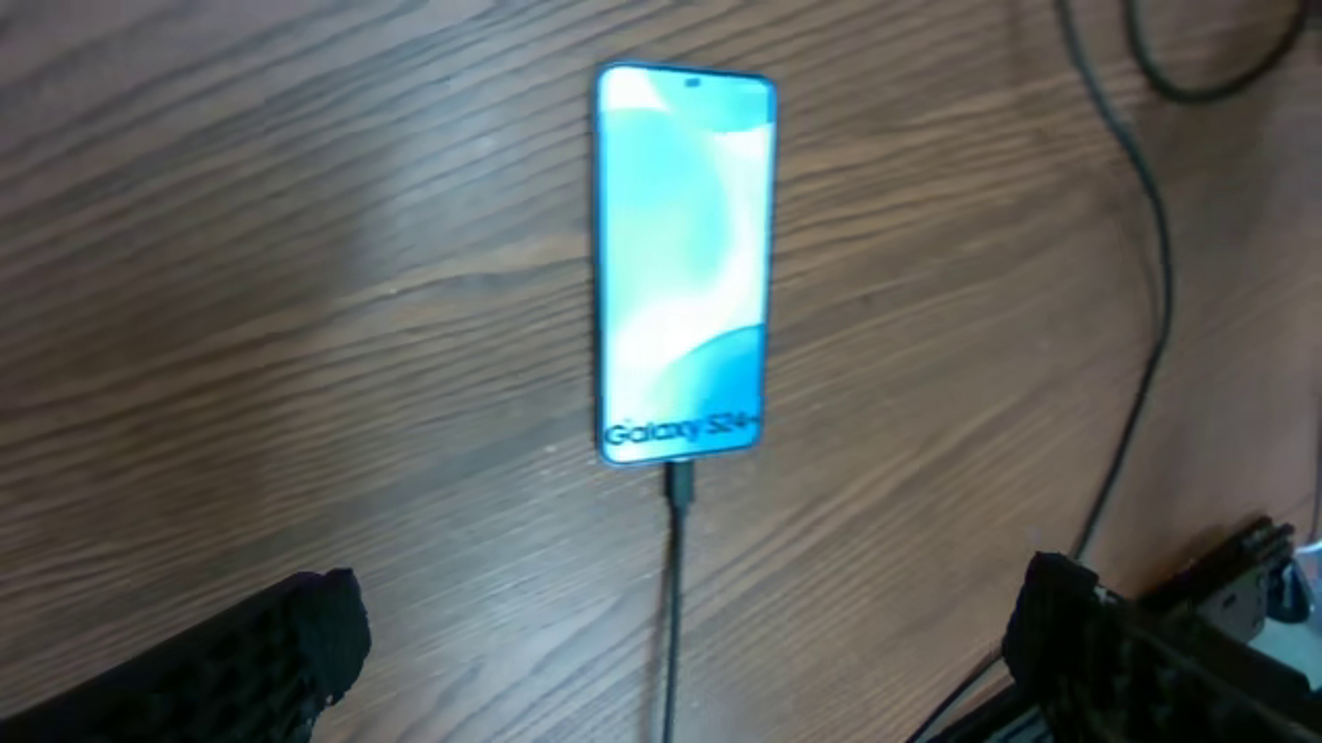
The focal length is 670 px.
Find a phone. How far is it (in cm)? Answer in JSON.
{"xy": [686, 261], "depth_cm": 27.2}
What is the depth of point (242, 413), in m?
0.23
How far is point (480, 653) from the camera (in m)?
0.29
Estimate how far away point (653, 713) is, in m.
0.33
